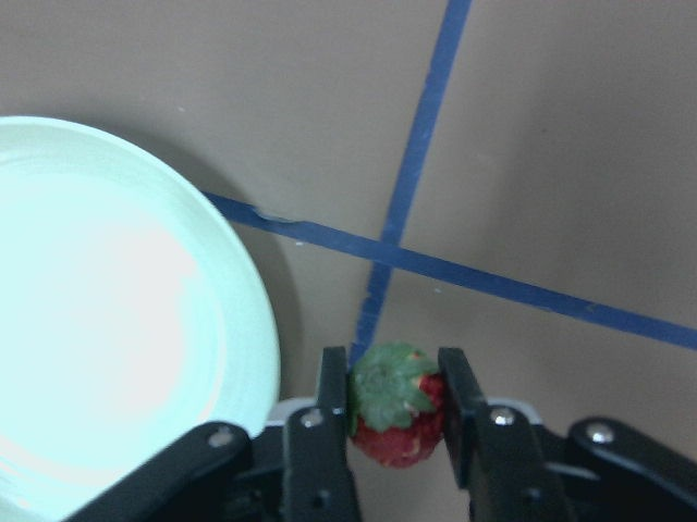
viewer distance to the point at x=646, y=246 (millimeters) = 235
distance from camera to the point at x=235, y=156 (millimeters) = 229
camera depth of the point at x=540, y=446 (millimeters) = 109
